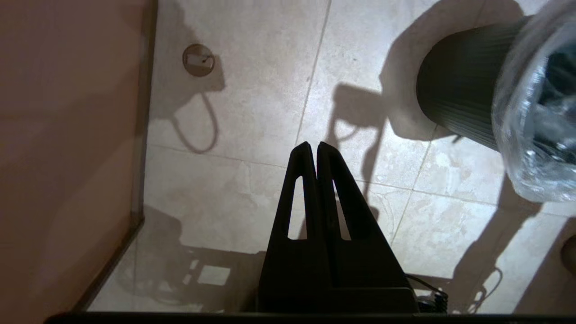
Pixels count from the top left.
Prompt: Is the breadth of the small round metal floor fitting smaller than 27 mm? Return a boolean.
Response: False

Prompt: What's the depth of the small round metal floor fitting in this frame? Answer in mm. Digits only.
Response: 556

